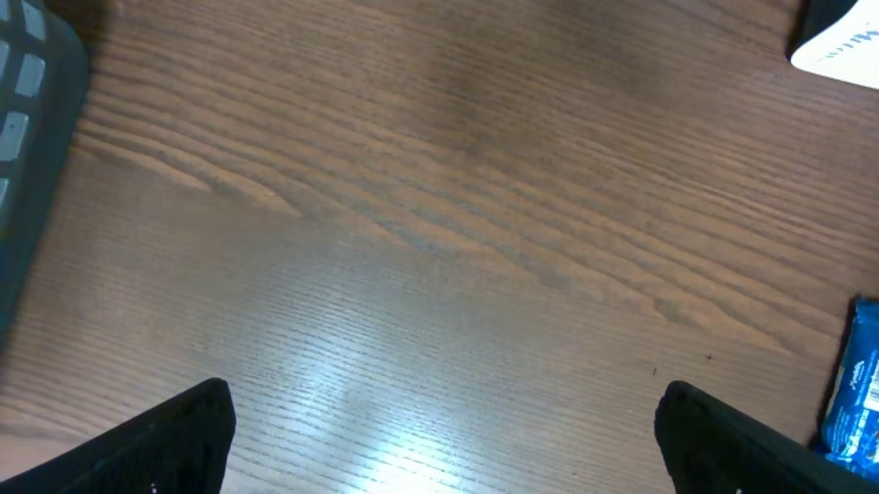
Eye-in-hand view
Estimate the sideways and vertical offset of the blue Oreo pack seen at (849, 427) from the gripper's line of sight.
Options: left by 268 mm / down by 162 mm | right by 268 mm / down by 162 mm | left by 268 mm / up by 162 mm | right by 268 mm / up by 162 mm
right by 268 mm / down by 162 mm
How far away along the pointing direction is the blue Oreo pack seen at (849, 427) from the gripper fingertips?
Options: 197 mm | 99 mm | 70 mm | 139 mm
139 mm
